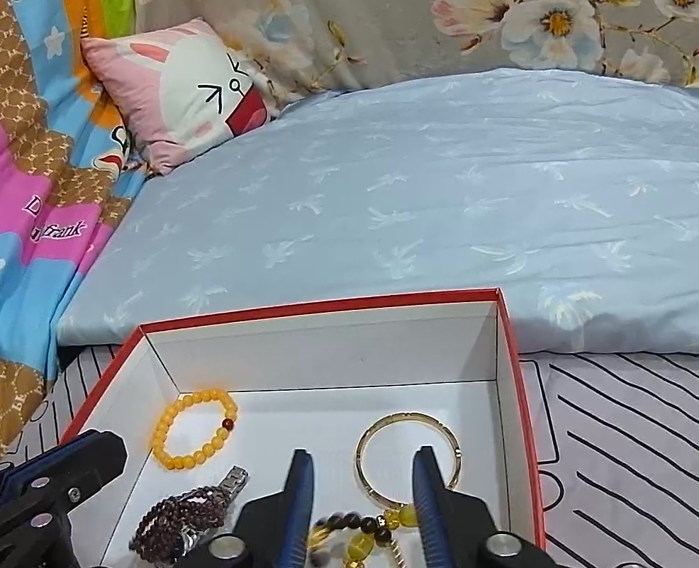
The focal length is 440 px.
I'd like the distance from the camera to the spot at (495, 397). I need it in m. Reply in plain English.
Its depth is about 0.239 meters.
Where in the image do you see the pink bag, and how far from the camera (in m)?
No pink bag in view, so I can't say.
